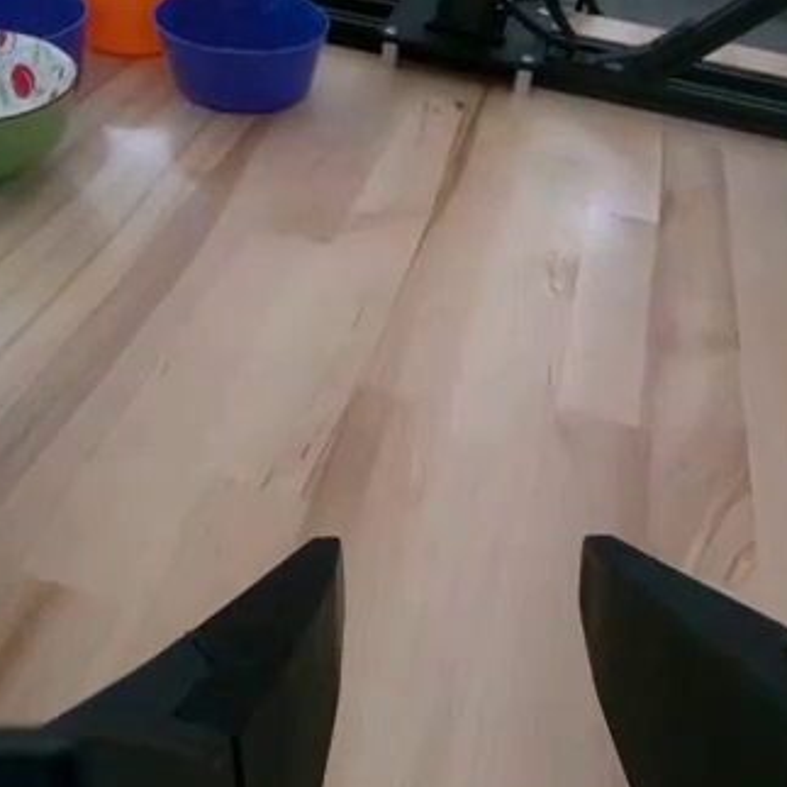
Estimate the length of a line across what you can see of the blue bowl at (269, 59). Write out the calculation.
Real size ≈ 10.0 cm
Opposite edges: (169, 54), (317, 54)
Apparent size = 317 − 169 = 148 px
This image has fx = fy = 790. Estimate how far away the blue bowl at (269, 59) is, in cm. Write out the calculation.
Depth = focal length × real size ÷ apparent size = 790 × 10.0 ÷ 148 = 53.4 cm
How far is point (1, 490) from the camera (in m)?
0.317
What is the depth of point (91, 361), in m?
0.372
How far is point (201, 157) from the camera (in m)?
0.508
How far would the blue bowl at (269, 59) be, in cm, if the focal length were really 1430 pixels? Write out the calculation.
Depth = focal length × real size ÷ apparent size = 1430 × 10.0 ÷ 148 = 96.6 cm
